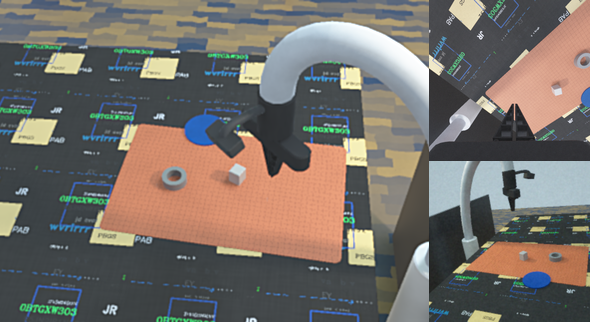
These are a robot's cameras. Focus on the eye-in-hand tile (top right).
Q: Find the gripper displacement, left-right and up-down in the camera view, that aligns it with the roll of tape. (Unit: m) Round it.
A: 0.25 right; 0.06 up
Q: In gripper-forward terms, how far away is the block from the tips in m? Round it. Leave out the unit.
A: 0.14
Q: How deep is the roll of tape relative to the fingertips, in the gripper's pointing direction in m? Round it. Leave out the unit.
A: 0.16
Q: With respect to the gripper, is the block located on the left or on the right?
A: right
